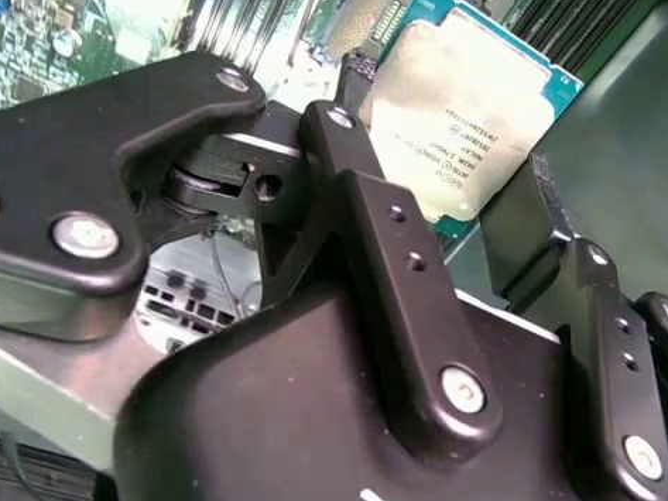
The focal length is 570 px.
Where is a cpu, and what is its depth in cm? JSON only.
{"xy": [480, 115], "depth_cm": 12.7}
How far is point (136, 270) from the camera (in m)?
0.061
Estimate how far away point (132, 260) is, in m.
0.060
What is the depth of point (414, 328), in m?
0.065
